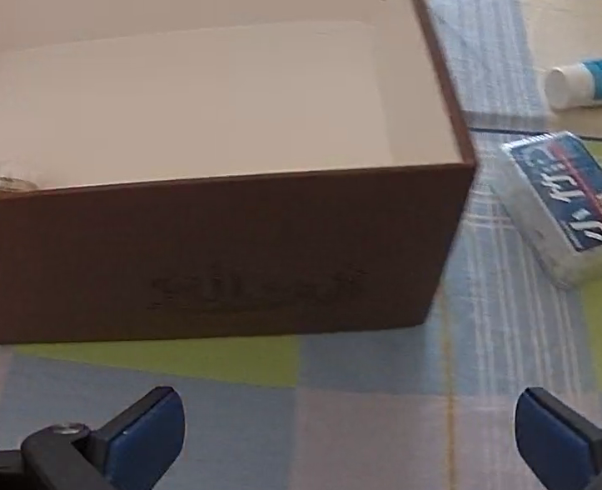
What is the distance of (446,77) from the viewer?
0.744 ft

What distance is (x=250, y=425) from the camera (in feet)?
0.865

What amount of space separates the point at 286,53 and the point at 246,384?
0.227 meters

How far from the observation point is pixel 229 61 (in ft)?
1.300

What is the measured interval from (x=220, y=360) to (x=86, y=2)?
10.58 inches

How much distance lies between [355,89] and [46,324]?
230 millimetres

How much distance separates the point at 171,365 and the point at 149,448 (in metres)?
0.166

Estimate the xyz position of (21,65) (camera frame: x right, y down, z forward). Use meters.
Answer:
(-0.204, -0.129, 0.404)

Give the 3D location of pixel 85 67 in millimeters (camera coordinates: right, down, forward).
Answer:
(-150, -121, 398)

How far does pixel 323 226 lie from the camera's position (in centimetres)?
21.9

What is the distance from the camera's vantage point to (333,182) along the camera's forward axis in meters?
0.198

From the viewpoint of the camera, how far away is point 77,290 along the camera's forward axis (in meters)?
0.247

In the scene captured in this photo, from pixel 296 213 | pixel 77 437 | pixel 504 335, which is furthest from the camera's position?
pixel 504 335

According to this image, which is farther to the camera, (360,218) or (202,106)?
(202,106)

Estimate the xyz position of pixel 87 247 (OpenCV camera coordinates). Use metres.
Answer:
(-0.079, 0.001, 0.221)

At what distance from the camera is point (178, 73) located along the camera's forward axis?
392mm

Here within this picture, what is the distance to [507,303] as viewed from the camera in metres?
0.295

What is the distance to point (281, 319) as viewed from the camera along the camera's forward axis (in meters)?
0.276

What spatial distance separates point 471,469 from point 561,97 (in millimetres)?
236

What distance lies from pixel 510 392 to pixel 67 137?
0.292 m

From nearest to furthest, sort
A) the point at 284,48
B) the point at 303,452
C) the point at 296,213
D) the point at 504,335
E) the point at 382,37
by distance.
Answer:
the point at 296,213 < the point at 303,452 < the point at 504,335 < the point at 382,37 < the point at 284,48

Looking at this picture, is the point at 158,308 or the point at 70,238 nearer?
the point at 70,238

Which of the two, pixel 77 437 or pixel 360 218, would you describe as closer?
pixel 77 437
